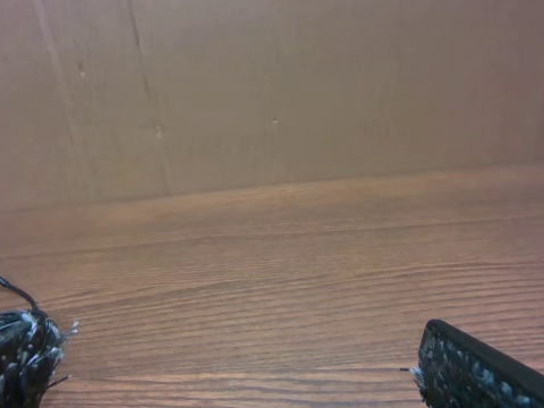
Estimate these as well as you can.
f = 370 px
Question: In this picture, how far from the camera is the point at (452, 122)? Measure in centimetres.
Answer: 61.6

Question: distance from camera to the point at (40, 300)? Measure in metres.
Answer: 0.401

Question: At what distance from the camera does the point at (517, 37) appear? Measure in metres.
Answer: 0.564

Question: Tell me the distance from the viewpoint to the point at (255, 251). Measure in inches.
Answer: 18.1

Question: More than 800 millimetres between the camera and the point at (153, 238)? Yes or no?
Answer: No.

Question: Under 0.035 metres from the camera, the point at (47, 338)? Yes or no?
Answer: No.

